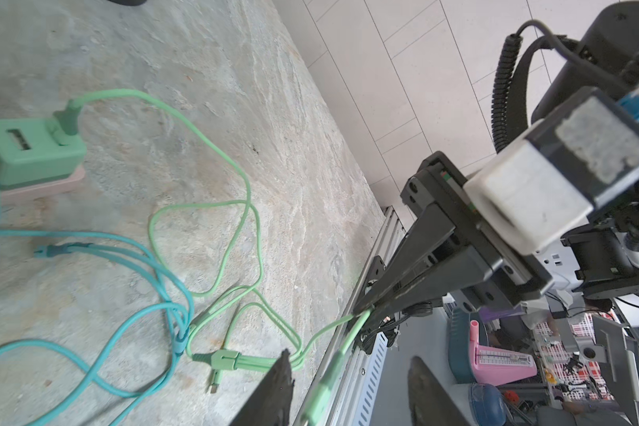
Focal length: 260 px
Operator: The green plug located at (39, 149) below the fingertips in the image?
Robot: No
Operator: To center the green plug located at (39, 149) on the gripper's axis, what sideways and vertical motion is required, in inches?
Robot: Left: 7 inches / up: 2 inches
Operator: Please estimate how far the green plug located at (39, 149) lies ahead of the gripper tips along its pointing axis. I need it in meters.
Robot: 0.10 meters
